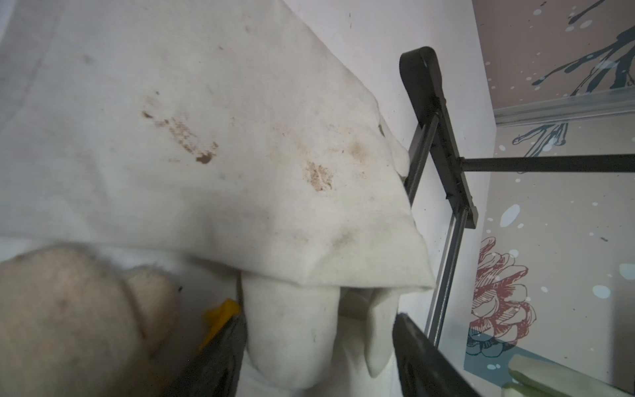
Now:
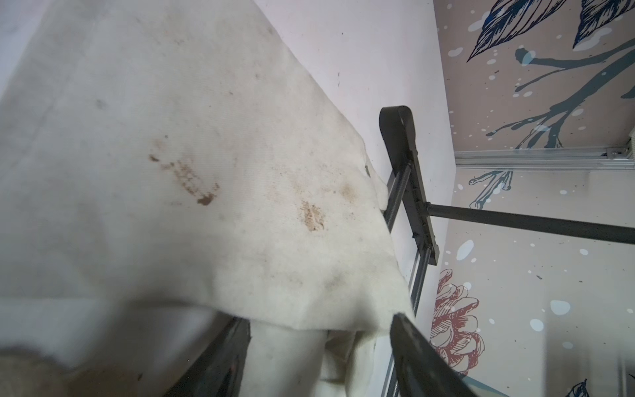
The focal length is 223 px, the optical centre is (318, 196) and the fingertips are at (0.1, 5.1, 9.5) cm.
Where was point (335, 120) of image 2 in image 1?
[341, 76]
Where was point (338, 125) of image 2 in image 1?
[345, 82]
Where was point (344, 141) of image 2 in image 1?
[352, 99]
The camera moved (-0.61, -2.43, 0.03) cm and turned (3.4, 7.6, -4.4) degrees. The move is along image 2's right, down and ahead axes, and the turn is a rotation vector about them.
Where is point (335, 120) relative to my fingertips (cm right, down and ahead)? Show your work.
Match in image 1: (341, 76)
Lens distortion: small, but non-square pixels can throw off triangulation
Estimated depth ≈ 15.9 cm
Right of the camera ≈ 1.2 cm
Down from the camera ≈ -5.1 cm
Offset = (right, down, depth) − fingertips = (1.2, -5.1, 15.9) − (0.1, 5.1, 9.5) = (1.1, -10.2, 6.4) cm
Is that point where the fingertips would close? no
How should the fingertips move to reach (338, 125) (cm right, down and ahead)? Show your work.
Match in image 1: (345, 82)
Lens distortion: small, but non-square pixels can throw off triangulation
Estimated depth ≈ 16.0 cm
Right of the camera ≈ 1.4 cm
Down from the camera ≈ -4.7 cm
Offset = (right, down, depth) − fingertips = (1.4, -4.7, 16.0) − (0.1, 5.1, 9.5) = (1.3, -9.8, 6.5) cm
Is that point where the fingertips would close? no
